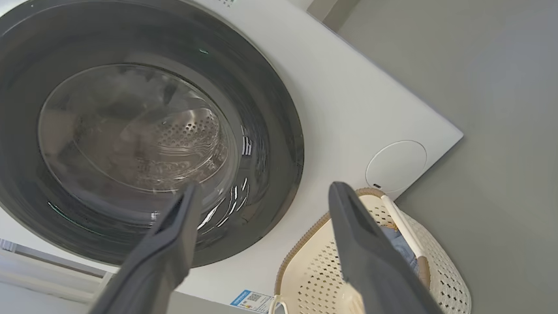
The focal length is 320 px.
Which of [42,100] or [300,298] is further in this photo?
[300,298]

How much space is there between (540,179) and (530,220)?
0.183 ft

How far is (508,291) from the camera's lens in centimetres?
40.6

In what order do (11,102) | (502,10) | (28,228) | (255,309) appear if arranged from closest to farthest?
(11,102)
(28,228)
(502,10)
(255,309)

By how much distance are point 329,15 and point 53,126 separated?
89.2 centimetres

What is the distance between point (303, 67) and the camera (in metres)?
0.413

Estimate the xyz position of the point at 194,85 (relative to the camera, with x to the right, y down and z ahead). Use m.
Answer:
(-0.108, -0.091, 0.399)

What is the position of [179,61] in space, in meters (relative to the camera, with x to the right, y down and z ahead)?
(-0.117, -0.111, 0.364)

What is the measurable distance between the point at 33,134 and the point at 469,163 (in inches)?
25.22

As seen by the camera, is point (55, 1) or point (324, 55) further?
point (324, 55)

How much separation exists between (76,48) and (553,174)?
1.947 feet

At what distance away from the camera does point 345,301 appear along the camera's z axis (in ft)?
1.981

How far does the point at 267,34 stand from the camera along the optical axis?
382mm

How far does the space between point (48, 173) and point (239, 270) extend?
374 millimetres

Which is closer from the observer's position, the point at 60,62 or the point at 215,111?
the point at 60,62

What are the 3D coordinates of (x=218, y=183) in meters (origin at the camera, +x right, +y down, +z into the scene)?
(-0.100, 0.045, 0.531)

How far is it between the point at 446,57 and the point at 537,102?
0.219 meters

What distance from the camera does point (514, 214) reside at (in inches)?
17.16

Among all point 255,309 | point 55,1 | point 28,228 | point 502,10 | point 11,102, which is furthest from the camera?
point 255,309

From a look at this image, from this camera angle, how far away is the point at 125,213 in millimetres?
524

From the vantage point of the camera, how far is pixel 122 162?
0.507m

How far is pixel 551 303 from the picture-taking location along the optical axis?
0.366 m

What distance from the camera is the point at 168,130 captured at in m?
0.489
